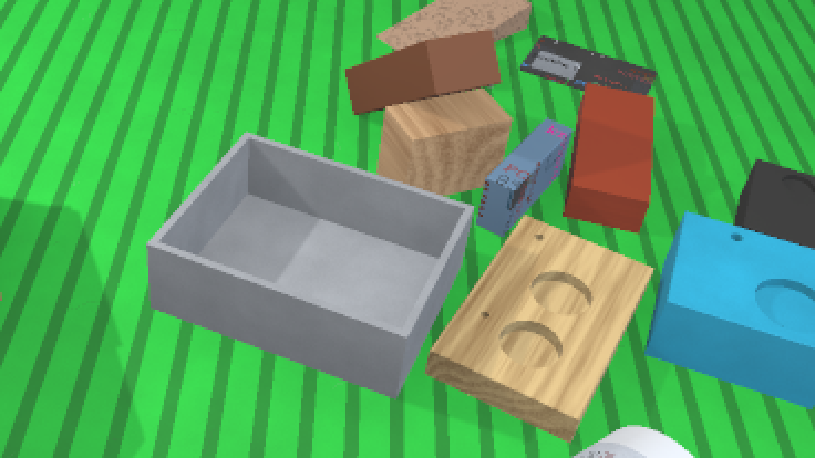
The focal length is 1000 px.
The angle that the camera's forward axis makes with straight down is 49°.
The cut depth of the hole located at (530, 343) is 7 millimetres.
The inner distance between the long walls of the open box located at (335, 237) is 91 millimetres.
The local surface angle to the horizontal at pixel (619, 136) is 0°.
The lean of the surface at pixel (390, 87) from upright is 0°.
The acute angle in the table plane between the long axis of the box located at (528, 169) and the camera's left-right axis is 58°.
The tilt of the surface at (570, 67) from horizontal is 0°.
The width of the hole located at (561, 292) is 31 millimetres.
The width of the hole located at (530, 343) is 30 millimetres.
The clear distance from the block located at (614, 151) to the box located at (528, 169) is 5 millimetres.
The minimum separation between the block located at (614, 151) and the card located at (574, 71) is 20 millimetres.
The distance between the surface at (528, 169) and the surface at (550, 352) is 113 millimetres.
